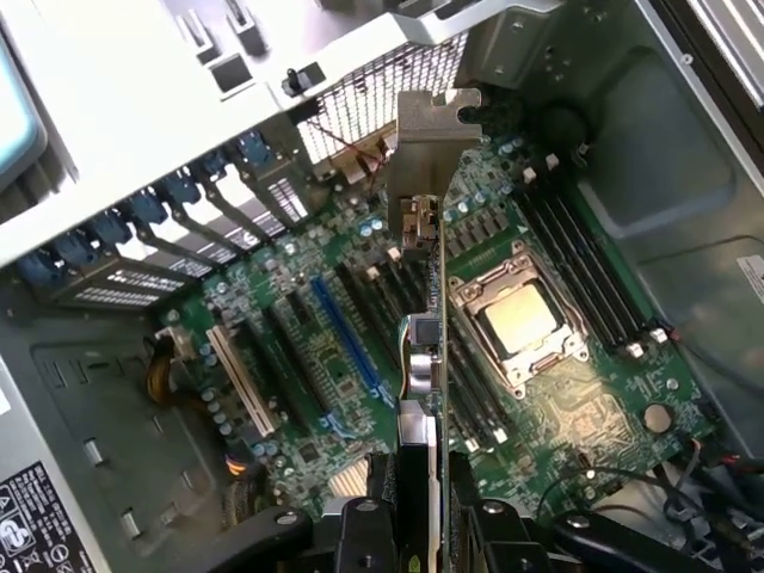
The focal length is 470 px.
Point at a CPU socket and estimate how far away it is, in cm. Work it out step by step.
Position in the image: (518, 313)
Opposite edges: (481, 344), (560, 290)
Span in pixels = √((560 - 481)² + (344 - 290)²) = 96 px
Physical span ≈ 7.1 cm
Distance = focal length · physical span / span in pixels = 470 · 7.1 / 96 = 34.8 cm
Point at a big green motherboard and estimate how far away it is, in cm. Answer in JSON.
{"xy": [312, 310], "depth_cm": 35.0}
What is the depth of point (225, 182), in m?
0.25
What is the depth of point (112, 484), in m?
0.22
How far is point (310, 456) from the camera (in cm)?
34.1
